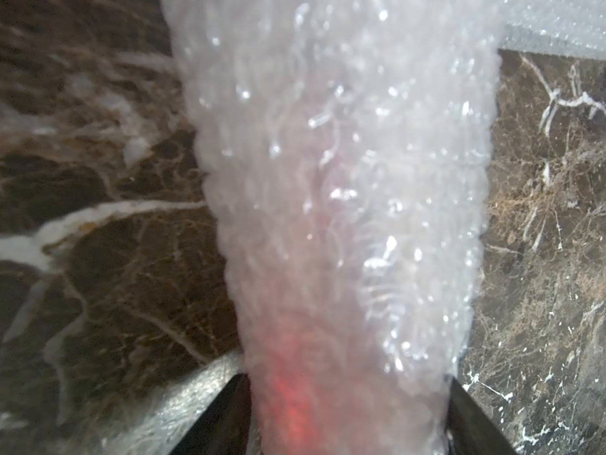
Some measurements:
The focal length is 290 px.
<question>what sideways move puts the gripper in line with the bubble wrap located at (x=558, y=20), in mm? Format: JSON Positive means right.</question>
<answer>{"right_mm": 134}</answer>
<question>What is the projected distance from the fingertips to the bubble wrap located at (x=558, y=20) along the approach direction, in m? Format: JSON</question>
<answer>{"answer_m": 0.151}</answer>
